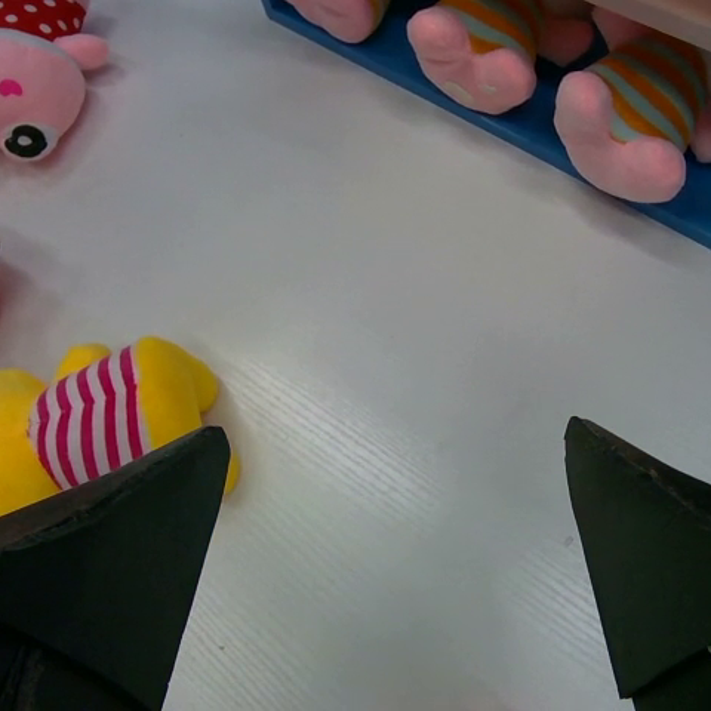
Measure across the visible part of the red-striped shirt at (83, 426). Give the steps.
Real span ≈ 5.8 cm
Opposite edges: (36, 449), (136, 401)
Apparent span = √((136 − 36)² + (449 − 401)²) = 111 px
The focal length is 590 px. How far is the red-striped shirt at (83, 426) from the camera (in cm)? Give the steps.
Distance = focal length × real span / apparent span = 590 × 5.8 / 111 = 30.8 cm
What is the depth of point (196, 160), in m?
0.475
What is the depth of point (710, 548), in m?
0.075
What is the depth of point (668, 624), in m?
0.088
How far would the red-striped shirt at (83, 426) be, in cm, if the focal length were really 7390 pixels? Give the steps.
Distance = focal length × real span / apparent span = 7390 × 5.8 / 111 = 386.1 cm
